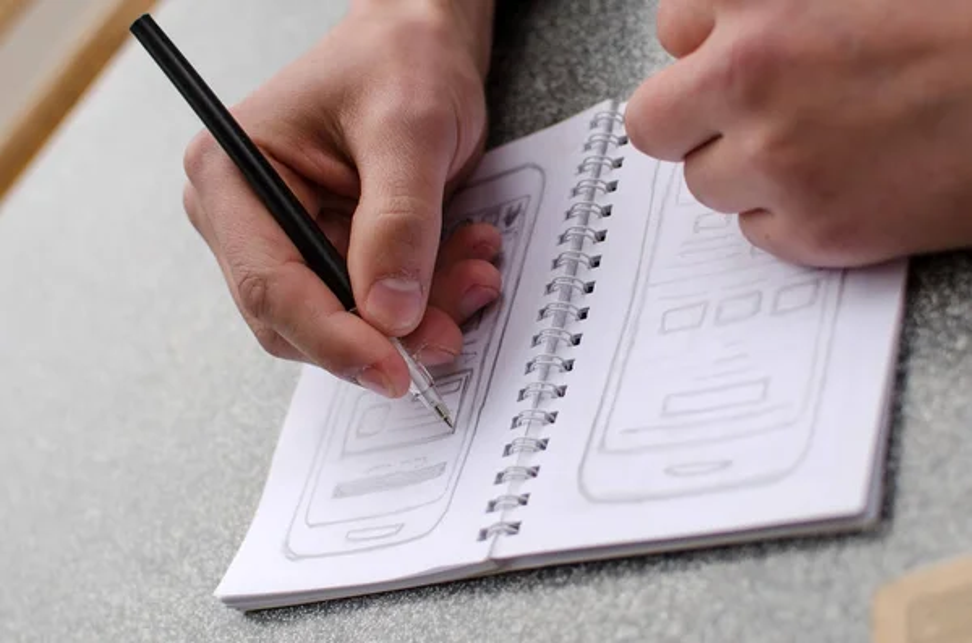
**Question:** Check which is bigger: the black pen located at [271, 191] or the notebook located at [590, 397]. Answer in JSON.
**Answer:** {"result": "notebook"}

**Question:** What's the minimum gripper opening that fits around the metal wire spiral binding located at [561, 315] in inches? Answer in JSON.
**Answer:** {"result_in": 0.5}

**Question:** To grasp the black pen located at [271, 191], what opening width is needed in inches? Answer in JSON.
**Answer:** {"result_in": 0.3}

